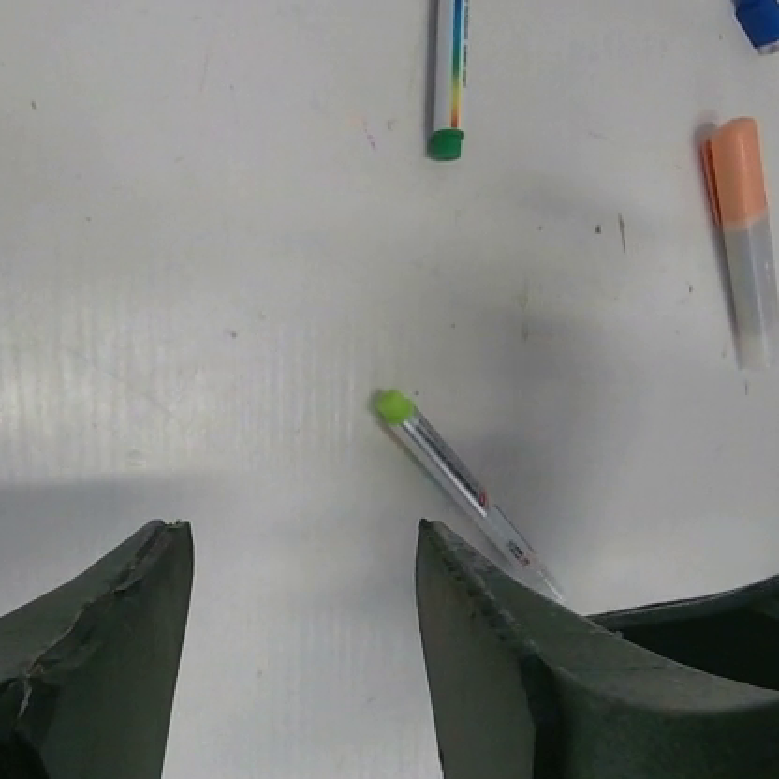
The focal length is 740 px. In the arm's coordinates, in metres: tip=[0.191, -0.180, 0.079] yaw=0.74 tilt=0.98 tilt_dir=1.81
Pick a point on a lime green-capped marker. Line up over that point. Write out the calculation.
Lime green-capped marker: pixel (397, 409)
Spot straight below the gripper: (168, 504)
Error right in the picture ~ 0.075 m
Error up in the picture ~ 0.026 m
Picture right, in the arm's axes = (cos(yaw), sin(yaw)) = (cos(0.74), sin(0.74)) = (0.738, 0.674)
Picture up, in the arm's axes = (-sin(yaw), cos(yaw)) = (-0.674, 0.738)
Move = error right * picture right + error up * picture up = 0.075 * (0.738, 0.674) + 0.026 * (-0.674, 0.738) = (0.038, 0.070) m
Target = tip + move = (0.191, -0.180) + (0.038, 0.070) = (0.229, -0.110) m
Length of the move = sqrt(0.038**2 + 0.070**2) = 0.080 m
Lined up already (within 0.02 m)? 0.080 >= 0.02, so no
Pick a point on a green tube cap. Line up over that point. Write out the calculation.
Green tube cap: pixel (446, 141)
Spot straight below the gripper: (168, 504)
Error right in the picture ~ 0.093 m
Error up in the picture ~ 0.113 m
Picture right, in the arm's axes = (cos(yaw), sin(yaw)) = (cos(0.74), sin(0.74)) = (0.738, 0.674)
Picture up, in the arm's axes = (-sin(yaw), cos(yaw)) = (-0.674, 0.738)
Move = error right * picture right + error up * picture up = 0.093 * (0.738, 0.674) + 0.113 * (-0.674, 0.738) = (-0.008, 0.146) m
Target = tip + move = (0.191, -0.180) + (-0.008, 0.146) = (0.183, -0.034) m
Length of the move = sqrt((-0.008)**2 + 0.146**2) = 0.146 m
Lined up already (within 0.02 m)? 0.146 >= 0.02, so no
